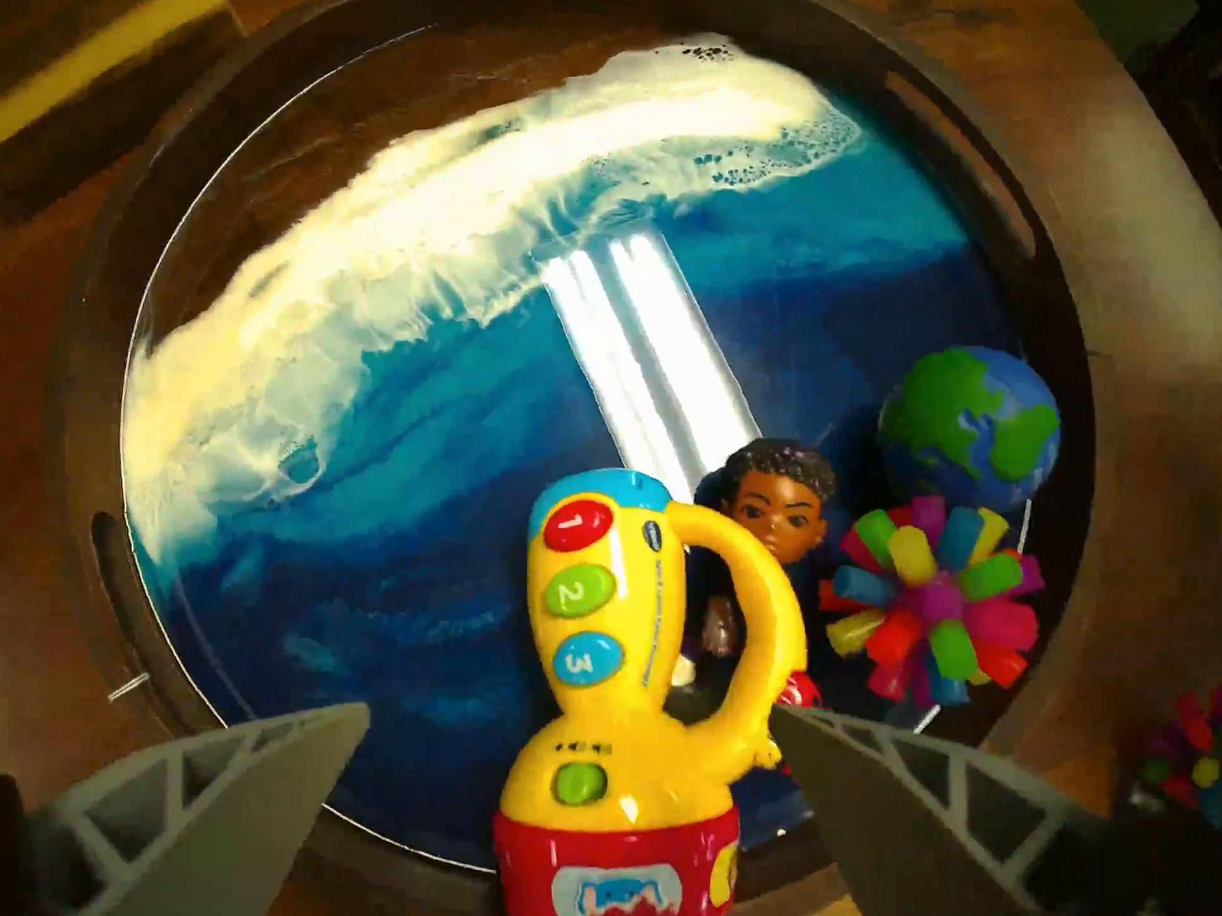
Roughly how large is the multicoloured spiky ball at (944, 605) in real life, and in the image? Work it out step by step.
Actual span ~ 6.6 cm
Endpoints: (834, 576), (1038, 631)
Apparent span = sqrt((1038 - 834)**2 + (631 - 576)**2) = 211 px
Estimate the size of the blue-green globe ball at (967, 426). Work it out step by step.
Actual span ~ 6.0 cm
Endpoints: (880, 412), (1059, 441)
Apparent span = sqrt((1059 - 880)**2 + (441 - 412)**2) = 181 px
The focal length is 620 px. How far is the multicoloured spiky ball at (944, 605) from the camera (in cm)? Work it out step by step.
Depth = focal length * actual span / apparent span = 620 * 6.6 / 211 = 19.4 cm
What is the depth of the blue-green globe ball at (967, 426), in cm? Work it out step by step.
Depth = focal length * actual span / apparent span = 620 * 6.0 / 181 = 20.6 cm
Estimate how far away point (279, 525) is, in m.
0.243
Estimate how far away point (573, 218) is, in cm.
25.7
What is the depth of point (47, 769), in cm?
24.5
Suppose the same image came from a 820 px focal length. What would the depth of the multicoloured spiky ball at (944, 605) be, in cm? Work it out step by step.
Depth = focal length * actual span / apparent span = 820 * 6.6 / 211 = 25.6 cm
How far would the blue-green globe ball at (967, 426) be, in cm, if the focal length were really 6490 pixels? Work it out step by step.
Depth = focal length * actual span / apparent span = 6490 * 6.0 / 181 = 215.1 cm
